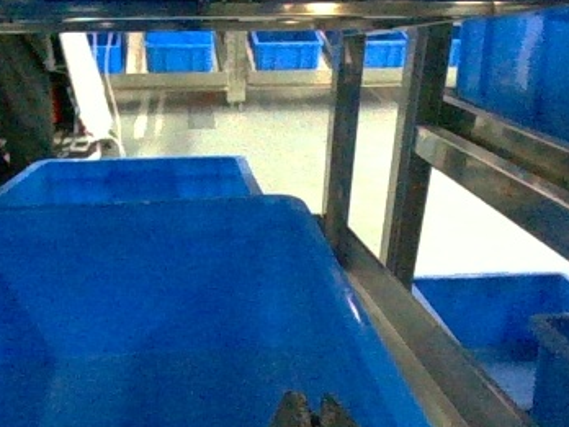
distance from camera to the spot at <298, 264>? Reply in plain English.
In camera coordinates, the spot at <298, 264> has a depth of 0.569 m.
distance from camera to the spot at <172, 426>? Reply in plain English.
In camera coordinates, the spot at <172, 426> has a depth of 0.560 m.
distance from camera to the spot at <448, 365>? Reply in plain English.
In camera coordinates, the spot at <448, 365> has a depth of 0.650 m.
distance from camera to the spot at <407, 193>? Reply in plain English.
In camera coordinates, the spot at <407, 193> has a depth of 1.048 m.
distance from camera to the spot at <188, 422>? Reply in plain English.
In camera coordinates, the spot at <188, 422> has a depth of 0.565 m.
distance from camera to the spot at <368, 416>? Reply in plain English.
In camera coordinates, the spot at <368, 416> has a depth of 0.354 m.
